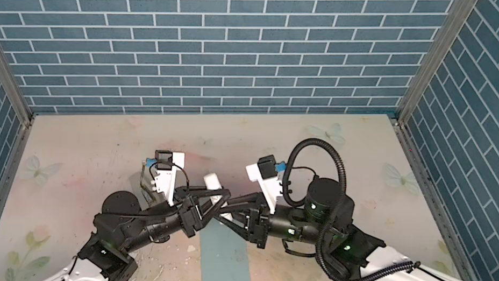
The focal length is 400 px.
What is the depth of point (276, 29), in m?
1.046
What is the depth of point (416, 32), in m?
1.059
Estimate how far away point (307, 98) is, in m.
1.241
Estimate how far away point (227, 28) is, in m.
1.045
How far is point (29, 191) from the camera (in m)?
1.067
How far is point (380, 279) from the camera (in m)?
0.562
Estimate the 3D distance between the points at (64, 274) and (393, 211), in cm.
84.0
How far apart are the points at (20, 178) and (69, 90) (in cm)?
30.2
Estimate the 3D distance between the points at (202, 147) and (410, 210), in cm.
58.4
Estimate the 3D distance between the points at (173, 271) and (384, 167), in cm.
66.0
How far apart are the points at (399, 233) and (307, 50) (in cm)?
53.3
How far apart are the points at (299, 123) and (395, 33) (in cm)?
35.7
